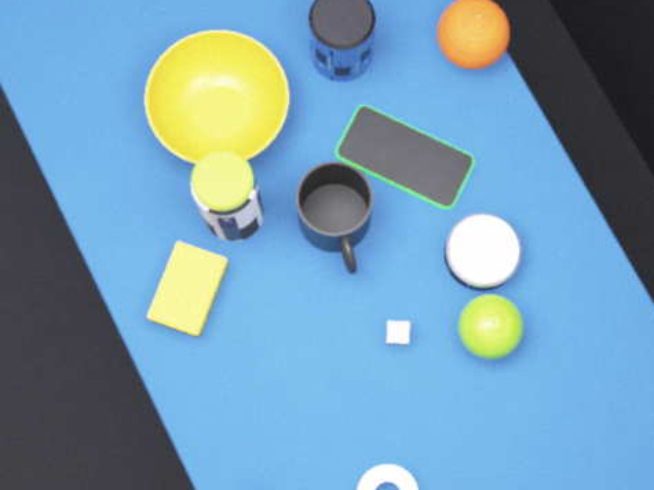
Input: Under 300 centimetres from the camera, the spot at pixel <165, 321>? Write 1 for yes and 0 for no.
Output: 1
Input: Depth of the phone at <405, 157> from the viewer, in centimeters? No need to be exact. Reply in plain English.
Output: Measured from the camera, the phone at <405, 157> is 135 centimetres away.
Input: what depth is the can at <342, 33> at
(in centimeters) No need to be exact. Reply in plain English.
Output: The depth at the can at <342, 33> is 128 centimetres.
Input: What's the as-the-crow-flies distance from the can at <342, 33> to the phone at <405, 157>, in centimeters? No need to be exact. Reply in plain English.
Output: From the can at <342, 33> to the phone at <405, 157> it is 17 centimetres.
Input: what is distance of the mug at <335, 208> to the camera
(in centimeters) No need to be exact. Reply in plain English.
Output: The distance between the lens and the mug at <335, 208> is 134 centimetres.
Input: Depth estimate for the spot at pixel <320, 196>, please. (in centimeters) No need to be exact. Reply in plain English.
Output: Along the camera's viewing axis, the spot at pixel <320, 196> is 135 centimetres out.
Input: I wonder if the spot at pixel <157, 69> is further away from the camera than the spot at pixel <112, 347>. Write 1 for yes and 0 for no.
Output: 0
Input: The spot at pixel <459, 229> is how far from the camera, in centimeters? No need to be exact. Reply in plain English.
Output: The spot at pixel <459, 229> sits 131 centimetres from the camera.
